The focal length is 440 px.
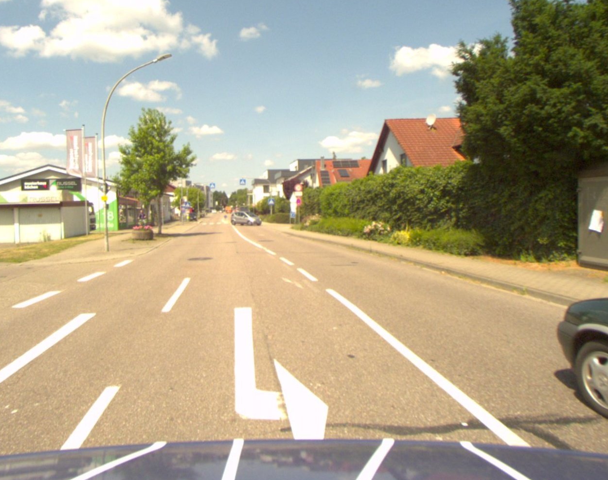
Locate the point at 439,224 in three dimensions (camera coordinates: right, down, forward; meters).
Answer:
(4.55, -0.56, 16.23)

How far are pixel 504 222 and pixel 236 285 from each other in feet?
25.1

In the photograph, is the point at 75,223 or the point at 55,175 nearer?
the point at 75,223

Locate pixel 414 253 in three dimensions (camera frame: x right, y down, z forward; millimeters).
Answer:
(3710, 445, 16328)

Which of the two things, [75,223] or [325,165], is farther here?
[325,165]

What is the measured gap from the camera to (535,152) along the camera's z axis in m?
10.2

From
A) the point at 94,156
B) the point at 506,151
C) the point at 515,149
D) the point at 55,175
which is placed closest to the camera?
the point at 515,149

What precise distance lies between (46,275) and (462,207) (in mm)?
12817

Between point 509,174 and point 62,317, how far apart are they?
10573mm

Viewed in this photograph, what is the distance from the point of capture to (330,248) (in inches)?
779

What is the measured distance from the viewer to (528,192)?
11.6 meters

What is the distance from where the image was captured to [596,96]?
922 centimetres

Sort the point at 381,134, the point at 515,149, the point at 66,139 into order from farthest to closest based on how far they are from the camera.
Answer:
the point at 381,134, the point at 66,139, the point at 515,149

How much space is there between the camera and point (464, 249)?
13.4m

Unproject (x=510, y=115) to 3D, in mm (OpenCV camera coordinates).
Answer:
(4385, -2740, 10296)

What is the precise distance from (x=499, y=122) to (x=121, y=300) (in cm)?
899

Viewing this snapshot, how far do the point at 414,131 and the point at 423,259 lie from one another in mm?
20273

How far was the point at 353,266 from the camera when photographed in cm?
1378

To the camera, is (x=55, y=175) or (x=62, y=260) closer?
(x=62, y=260)

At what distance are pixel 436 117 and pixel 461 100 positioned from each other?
823 inches

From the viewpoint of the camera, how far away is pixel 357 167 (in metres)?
61.0

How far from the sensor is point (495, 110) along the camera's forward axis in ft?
34.3

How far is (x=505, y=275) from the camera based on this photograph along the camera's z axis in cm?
1095
